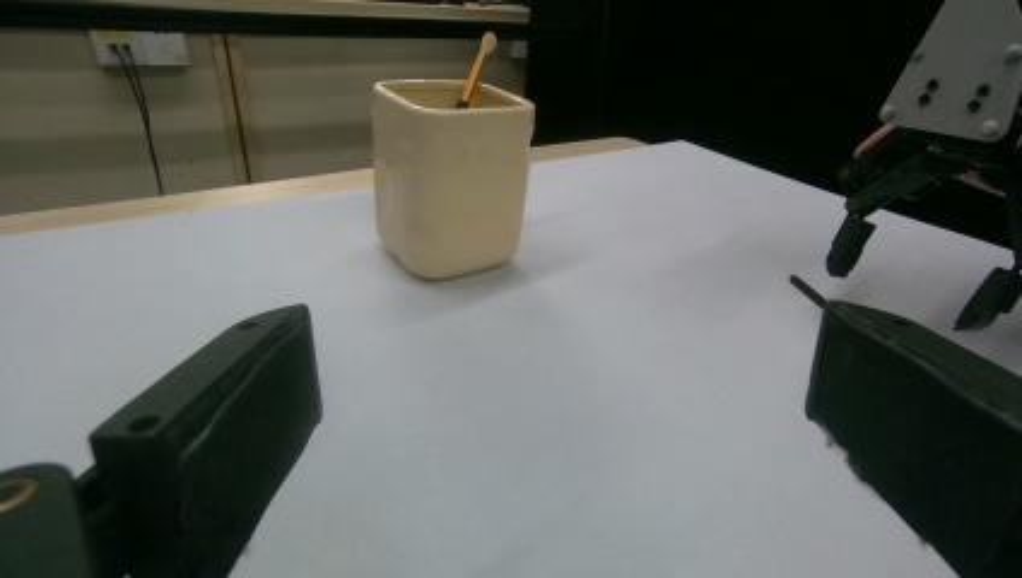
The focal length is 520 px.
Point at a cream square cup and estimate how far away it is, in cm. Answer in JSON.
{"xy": [449, 150], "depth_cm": 28.5}
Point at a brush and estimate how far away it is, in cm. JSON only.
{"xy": [488, 44], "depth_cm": 34.7}
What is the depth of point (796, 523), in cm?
20.5
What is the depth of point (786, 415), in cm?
25.9
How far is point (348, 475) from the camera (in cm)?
20.3
